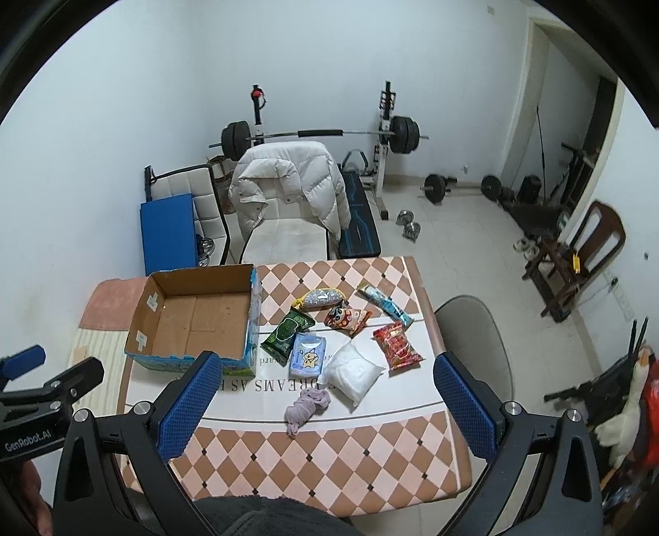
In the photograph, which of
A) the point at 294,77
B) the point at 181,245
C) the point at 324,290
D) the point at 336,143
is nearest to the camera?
the point at 324,290

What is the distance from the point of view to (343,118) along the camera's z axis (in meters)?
1.836

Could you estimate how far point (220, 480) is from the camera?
1.249ft

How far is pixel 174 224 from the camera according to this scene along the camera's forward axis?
106.0 cm

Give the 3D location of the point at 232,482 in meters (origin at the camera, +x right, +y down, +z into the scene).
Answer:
(-0.202, 0.426, 0.383)

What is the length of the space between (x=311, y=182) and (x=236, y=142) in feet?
2.768

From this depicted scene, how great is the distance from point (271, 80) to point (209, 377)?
7.148 ft

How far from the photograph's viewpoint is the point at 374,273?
2.394 feet

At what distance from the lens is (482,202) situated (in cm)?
228.5

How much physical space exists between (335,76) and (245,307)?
1915mm

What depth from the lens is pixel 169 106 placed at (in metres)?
1.065

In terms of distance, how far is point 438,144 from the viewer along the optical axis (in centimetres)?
203.9

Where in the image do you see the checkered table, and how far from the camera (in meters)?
[330, 461], 0.425 meters

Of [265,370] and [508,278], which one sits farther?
[508,278]

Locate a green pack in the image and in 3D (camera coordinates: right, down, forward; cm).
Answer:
(286, 332), at (-9.8, 12.1, 58.1)

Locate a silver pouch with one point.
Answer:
[318,299]

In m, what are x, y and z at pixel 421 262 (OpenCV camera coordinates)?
(0.664, -0.128, 1.722)

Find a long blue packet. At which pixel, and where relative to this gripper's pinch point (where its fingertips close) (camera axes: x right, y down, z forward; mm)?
[384,305], offset (146, 29, 514)

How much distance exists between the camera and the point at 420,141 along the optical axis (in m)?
2.026

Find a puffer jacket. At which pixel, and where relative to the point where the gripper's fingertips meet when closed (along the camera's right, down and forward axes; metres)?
[288,185], offset (-0.200, -0.514, 1.082)

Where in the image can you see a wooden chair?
[584, 247]

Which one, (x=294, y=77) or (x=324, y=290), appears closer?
(x=324, y=290)

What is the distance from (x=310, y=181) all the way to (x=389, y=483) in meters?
1.226
